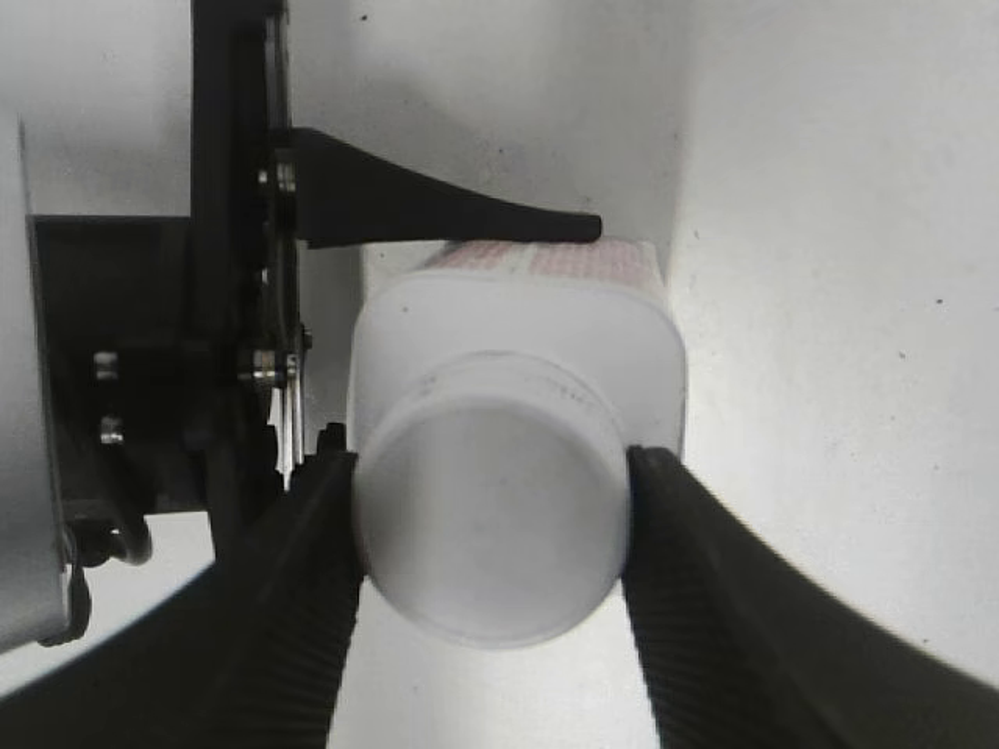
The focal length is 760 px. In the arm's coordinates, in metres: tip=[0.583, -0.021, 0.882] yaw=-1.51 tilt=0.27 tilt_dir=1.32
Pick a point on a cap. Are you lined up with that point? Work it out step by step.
Cap: pixel (492, 507)
Going straight down, the gripper lands at: (496, 507)
Gap right in the image ≈ 0.004 m
Gap up in the image ≈ 0.012 m
Image right, in the arm's axes = (cos(yaw), sin(yaw)) = (cos(-1.51), sin(-1.51)) = (0.061, -0.998)
Image up, in the arm's axes = (-sin(yaw), cos(yaw)) = (0.998, 0.061)
Move = gap right * image right + gap up * image up = 0.004 * (0.061, -0.998) + 0.012 * (0.998, 0.061) = (0.012, -0.003) m
Target = tip + move = (0.583, -0.021) + (0.012, -0.003) = (0.595, -0.024) m
Distance to move = sqrt(0.012^2 + (-0.003)^2) = 0.012 m
Lined up (within 0.02 m)? 0.012 < 0.02, so yes
